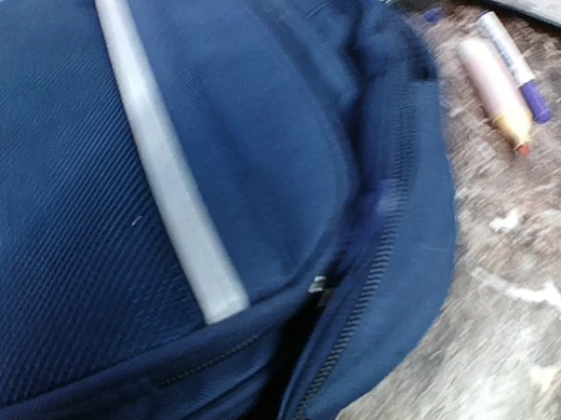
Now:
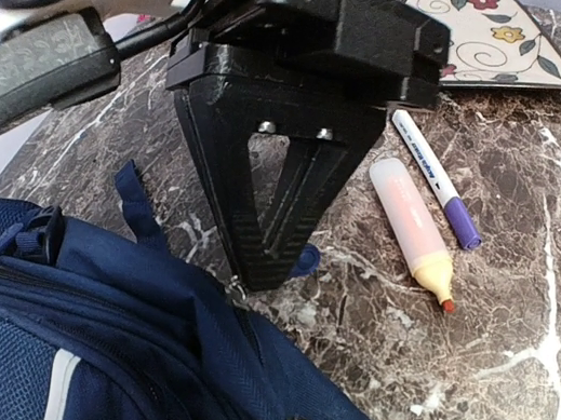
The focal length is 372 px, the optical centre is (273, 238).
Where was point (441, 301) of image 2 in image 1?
[517, 146]
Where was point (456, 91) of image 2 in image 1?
[533, 22]
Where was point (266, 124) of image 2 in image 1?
moved
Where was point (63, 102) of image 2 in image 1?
moved
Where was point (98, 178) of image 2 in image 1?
hidden
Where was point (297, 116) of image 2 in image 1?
moved
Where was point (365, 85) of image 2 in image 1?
out of view
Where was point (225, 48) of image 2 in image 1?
out of view
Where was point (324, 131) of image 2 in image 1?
out of view
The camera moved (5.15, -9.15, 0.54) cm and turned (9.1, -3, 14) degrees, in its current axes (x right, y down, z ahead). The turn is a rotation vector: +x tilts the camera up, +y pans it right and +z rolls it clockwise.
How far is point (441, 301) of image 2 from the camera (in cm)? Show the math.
In image 1: (517, 146)
Lens distortion: too large to triangulate
Depth ≈ 17.2 cm
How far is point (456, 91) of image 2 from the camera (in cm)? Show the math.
In image 1: (533, 22)
Lens distortion: too large to triangulate
Depth ≈ 25.9 cm
